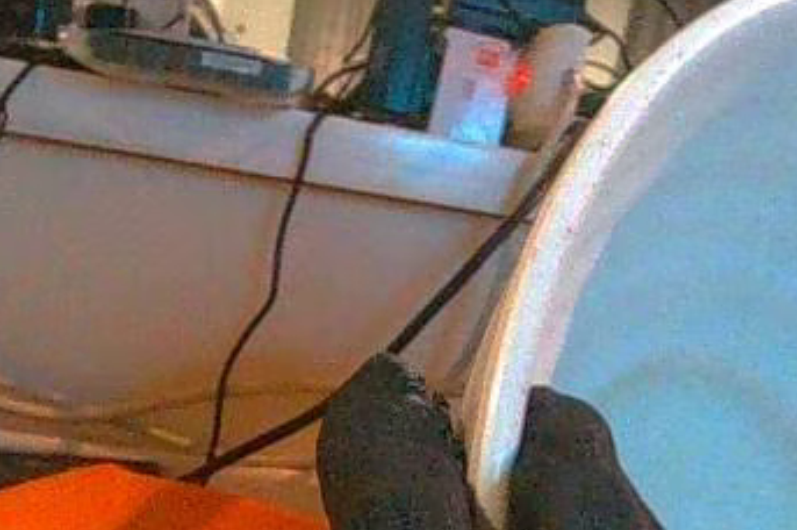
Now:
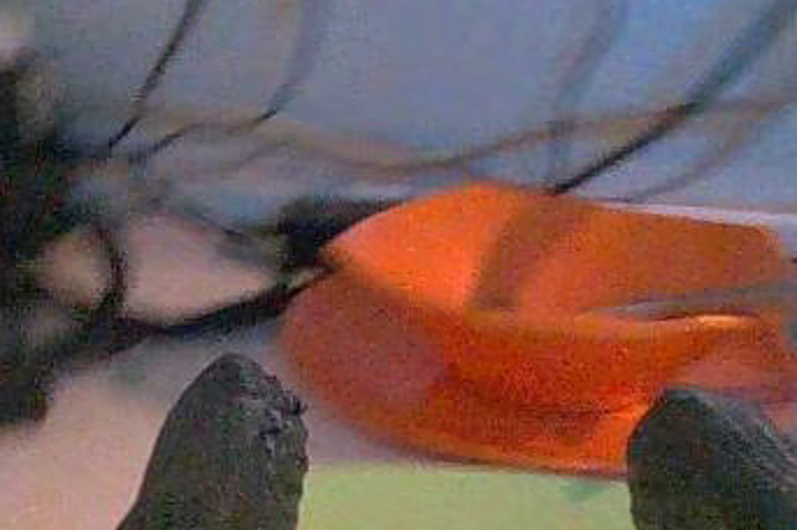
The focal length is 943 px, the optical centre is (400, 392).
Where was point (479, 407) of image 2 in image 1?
out of view
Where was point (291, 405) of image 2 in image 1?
on the gripper
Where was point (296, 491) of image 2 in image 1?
on the gripper
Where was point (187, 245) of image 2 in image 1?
out of view
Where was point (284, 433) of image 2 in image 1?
on the gripper
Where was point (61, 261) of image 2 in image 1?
out of view
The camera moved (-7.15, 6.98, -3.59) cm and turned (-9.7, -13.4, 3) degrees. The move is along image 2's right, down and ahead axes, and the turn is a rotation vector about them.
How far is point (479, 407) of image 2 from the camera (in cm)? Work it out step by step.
Same point in image 1: out of view, so can't triangulate
Depth ≈ 38.4 cm
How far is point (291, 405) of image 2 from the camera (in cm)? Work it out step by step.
Same point in image 1: it moves with the camera, so can't triangulate
Depth ≈ 10.1 cm
